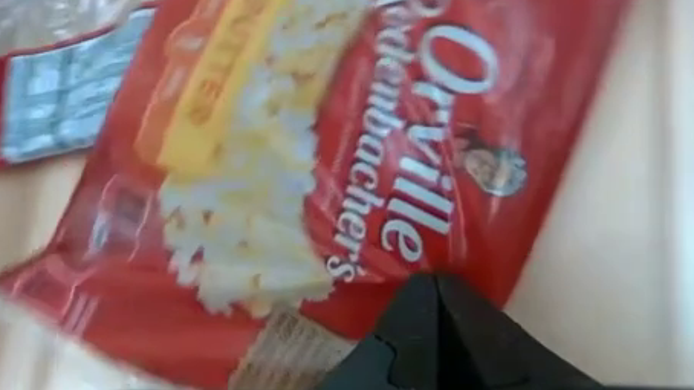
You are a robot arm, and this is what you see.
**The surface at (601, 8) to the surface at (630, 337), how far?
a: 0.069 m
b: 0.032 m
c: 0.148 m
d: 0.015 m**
a

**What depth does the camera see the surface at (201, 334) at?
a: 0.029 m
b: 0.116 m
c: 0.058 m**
b

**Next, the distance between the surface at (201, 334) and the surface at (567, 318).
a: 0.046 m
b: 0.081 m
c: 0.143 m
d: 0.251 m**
b

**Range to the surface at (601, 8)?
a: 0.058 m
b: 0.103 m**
b

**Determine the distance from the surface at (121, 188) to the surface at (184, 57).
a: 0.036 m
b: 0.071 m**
a

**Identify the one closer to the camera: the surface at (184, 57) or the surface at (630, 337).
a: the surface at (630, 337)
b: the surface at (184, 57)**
a

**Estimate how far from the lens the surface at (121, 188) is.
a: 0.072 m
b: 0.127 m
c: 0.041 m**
b

